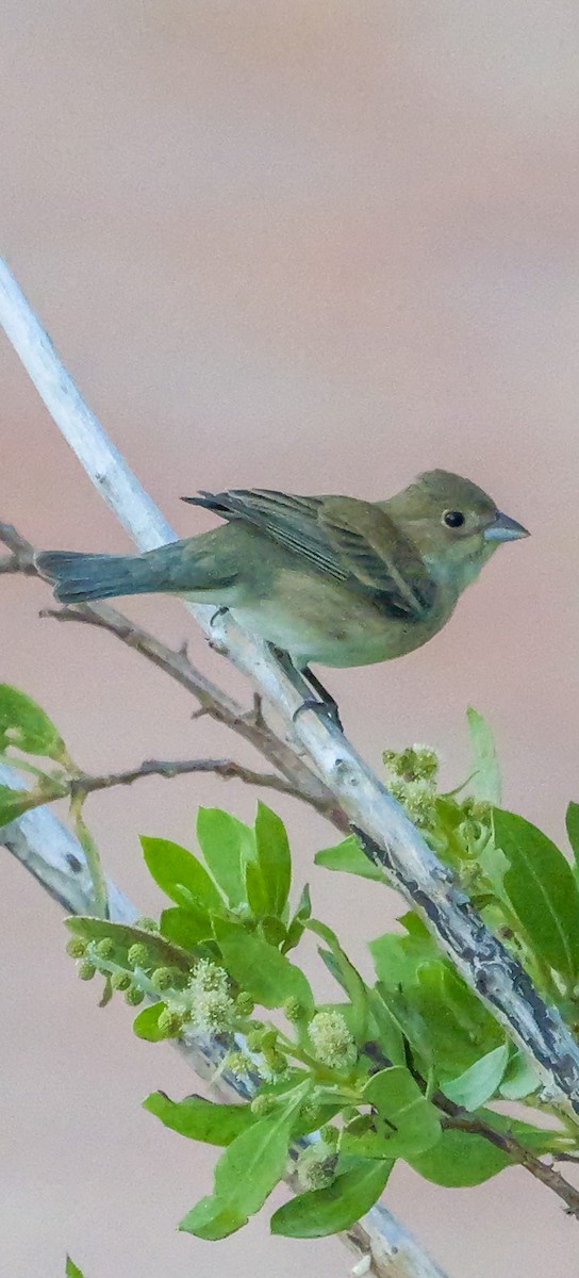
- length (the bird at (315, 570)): 12.7 centimetres
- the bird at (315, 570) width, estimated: 5.5 centimetres
